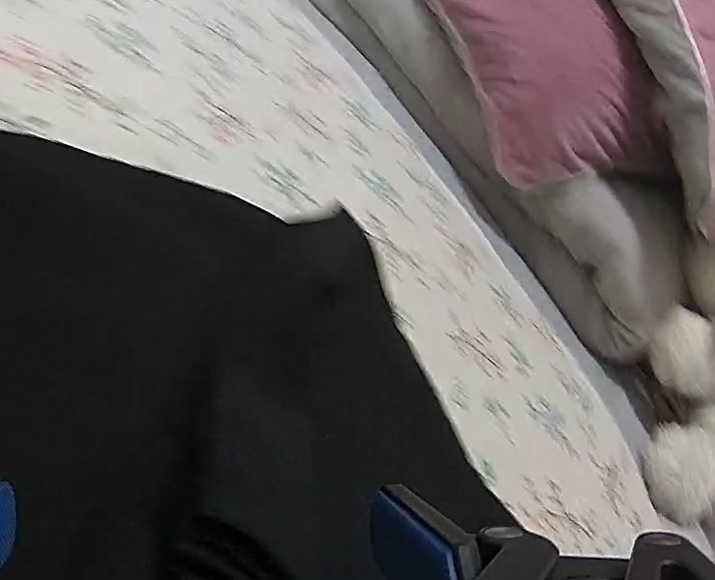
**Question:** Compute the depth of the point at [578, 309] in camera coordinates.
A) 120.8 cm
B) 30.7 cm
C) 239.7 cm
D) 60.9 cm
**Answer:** D

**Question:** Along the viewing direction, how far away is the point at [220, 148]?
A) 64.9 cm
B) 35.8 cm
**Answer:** B

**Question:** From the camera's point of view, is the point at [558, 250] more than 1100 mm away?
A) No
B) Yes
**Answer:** A

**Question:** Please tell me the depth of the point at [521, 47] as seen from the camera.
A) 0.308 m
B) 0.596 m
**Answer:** B

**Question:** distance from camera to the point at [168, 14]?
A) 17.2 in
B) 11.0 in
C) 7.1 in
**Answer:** A

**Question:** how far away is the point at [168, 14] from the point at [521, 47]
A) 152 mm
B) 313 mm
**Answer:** B

